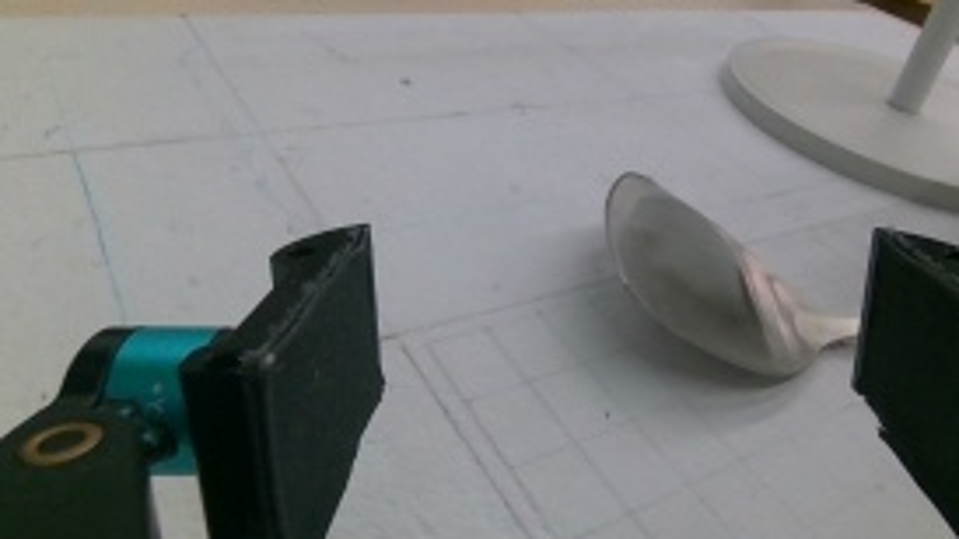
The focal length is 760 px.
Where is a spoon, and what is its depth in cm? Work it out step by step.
Location: (705, 285)
Edge pixels: (680, 338), (743, 246)
Apparent size = sqrt((743 - 680)**2 + (338 - 246)**2) = 112 px
Actual size ~ 3.3 cm
Depth = focal length * actual size / apparent size = 760 * 3.3 / 112 = 22.4 cm
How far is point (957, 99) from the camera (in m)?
0.481
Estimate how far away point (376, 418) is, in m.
0.193
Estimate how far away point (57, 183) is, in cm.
24.8
